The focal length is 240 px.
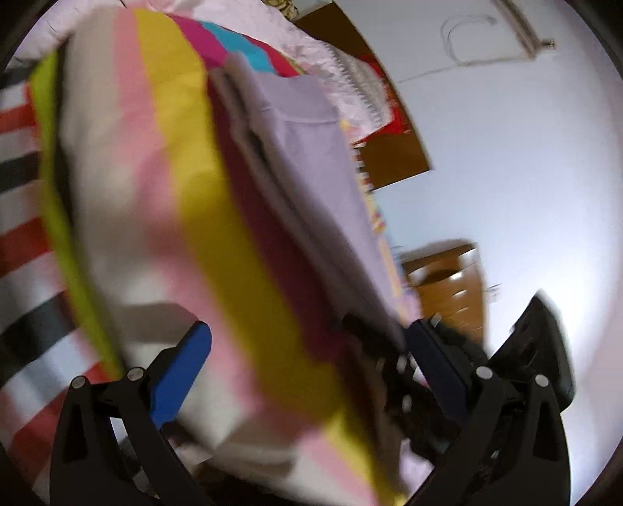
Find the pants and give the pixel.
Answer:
(312, 156)

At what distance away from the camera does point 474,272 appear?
155.2cm

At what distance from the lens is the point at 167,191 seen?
4.19 inches

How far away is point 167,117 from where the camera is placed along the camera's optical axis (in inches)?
4.27

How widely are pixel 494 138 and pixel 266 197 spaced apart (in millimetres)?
1871

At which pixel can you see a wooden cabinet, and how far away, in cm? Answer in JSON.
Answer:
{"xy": [448, 288], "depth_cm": 159.8}

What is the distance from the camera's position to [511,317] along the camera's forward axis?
64.11 inches

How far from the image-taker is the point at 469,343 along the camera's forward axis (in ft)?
0.519

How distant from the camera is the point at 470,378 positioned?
0.062 meters

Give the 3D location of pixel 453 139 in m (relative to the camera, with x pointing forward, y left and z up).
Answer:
(1.311, -0.992, 0.817)

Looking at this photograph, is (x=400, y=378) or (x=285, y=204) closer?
(x=400, y=378)

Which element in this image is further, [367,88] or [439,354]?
[367,88]

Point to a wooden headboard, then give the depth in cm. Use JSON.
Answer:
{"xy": [393, 152], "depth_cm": 146.9}

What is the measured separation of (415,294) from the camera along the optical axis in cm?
166.8

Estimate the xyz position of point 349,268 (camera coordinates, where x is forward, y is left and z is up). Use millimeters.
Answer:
(158, -26, -8)

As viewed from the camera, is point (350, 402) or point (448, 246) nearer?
point (350, 402)

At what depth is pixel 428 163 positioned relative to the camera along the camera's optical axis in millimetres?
1421

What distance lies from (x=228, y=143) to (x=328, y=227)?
0.089 m

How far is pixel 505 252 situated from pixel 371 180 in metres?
1.260

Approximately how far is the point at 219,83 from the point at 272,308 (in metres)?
0.168
